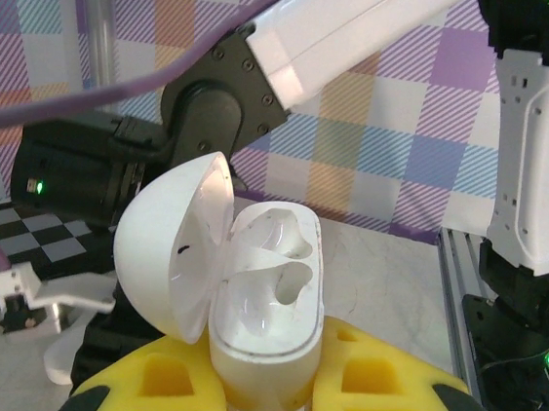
From the viewpoint of this photo, the white glossy plastic charging case at (267, 335) is 6.2 centimeters away.
From the lens, the surface at (336, 232) is about 66.4 centimeters away.
Comparing the surface at (366, 238) with the surface at (350, 26), the nearer to the camera is the surface at (350, 26).
Between the surface at (378, 38) and the surface at (392, 171), the lens is nearest to the surface at (378, 38).
The distance from the camera to the surface at (15, 248) is 44.6 centimeters.
A straight line from the white glossy plastic charging case at (267, 335) to the surface at (15, 248) would be 49.3 centimeters long.
Measured from the camera, the surface at (420, 12) is 22.0 centimeters away.
